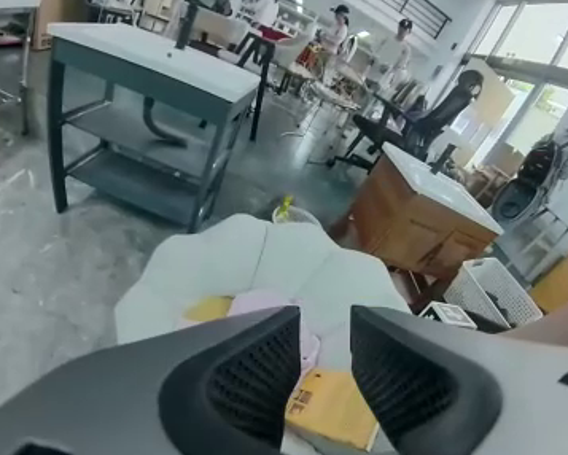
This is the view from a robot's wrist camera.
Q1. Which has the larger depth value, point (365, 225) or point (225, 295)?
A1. point (365, 225)

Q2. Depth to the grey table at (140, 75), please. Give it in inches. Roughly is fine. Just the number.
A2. 23

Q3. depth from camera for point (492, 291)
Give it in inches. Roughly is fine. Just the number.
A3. 36

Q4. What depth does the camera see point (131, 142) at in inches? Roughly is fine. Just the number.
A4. 34

